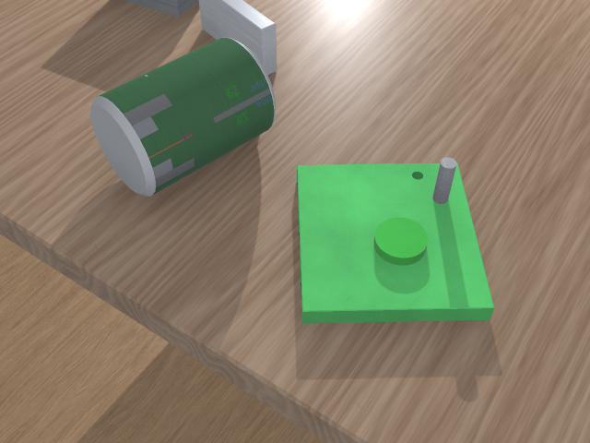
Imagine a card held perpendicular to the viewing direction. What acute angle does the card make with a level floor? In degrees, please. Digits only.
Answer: 41
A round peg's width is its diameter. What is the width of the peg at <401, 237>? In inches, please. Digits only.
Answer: 1.3
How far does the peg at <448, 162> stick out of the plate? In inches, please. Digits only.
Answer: 1.3
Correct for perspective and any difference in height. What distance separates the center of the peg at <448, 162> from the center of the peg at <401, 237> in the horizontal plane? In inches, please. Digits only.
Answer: 2.0
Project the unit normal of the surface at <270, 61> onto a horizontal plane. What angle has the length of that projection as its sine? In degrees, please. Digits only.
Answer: 90
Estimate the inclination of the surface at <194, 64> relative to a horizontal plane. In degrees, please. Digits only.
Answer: 1
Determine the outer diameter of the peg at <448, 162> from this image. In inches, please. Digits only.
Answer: 0.4
